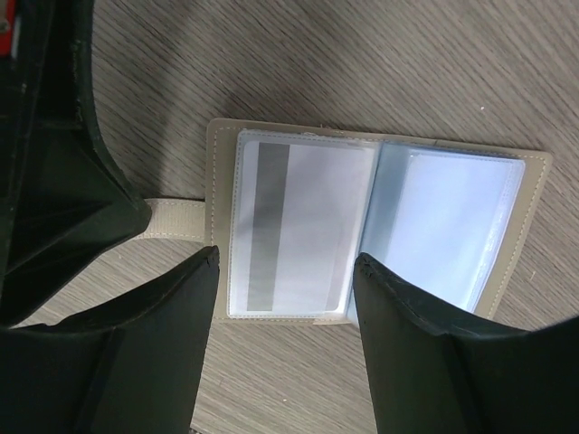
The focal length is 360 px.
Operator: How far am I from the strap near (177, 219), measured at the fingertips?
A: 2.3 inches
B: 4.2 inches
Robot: A
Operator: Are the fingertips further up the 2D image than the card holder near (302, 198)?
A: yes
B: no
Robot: B
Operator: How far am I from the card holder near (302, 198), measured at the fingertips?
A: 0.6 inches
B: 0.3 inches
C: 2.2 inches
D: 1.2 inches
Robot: D
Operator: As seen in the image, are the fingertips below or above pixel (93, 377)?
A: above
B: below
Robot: A
